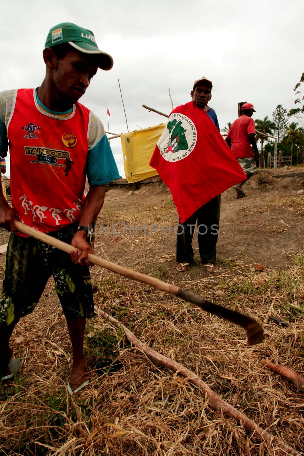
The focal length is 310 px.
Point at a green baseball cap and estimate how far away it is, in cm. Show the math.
Pixel: (78, 42)
Edge pixels: (51, 28), (112, 60)
Size in pixels = √((112 - 51)² + (60 - 28)²) = 69 px
True size ≈ 26.6 cm
Depth = focal length · true size / size in pixels = 310 · 26.6 / 69 = 119.5 cm
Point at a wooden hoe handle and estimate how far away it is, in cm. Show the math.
Pixel: (159, 284)
Edge pixels: (15, 222), (261, 330)
Size in pixels = √((261 - 15)² + (330 - 222)²) = 269 px
True size ≈ 112.6 cm
Depth = focal length · true size / size in pixels = 310 · 112.6 / 269 = 129.8 cm
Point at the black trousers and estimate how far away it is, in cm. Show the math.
Pixel: (203, 233)
Edge pixels: (186, 262), (219, 195)
Size in pixels = √((219 - 186)² + (262 - 195)²) = 75 px
True size ≈ 63.1 cm
Depth = focal length · true size / size in pixels = 310 · 63.1 / 75 = 260.8 cm
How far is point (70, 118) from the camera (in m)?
1.329
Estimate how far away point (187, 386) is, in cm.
143.1
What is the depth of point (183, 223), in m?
2.541
